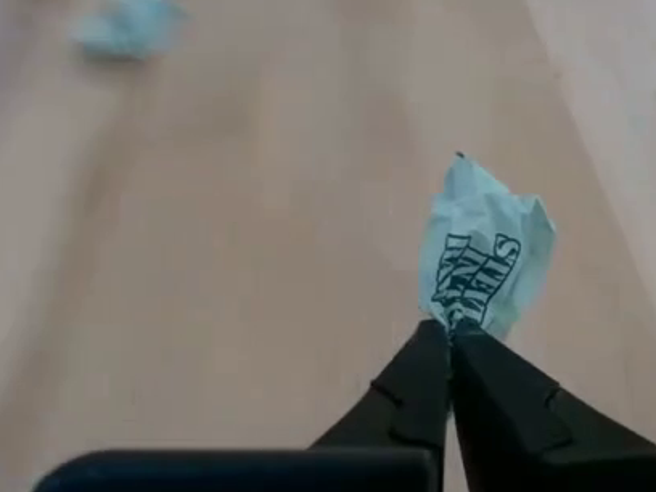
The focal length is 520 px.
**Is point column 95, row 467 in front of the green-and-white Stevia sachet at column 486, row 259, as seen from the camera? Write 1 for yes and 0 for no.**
1

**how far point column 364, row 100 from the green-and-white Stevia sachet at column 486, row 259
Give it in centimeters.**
Around 13.6cm, point to point.

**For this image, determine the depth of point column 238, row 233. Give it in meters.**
0.181m or so.

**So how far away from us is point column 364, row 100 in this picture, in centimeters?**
Roughly 22.5cm.

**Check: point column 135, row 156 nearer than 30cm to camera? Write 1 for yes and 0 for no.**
1

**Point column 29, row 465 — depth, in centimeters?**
It's about 13.7cm away.

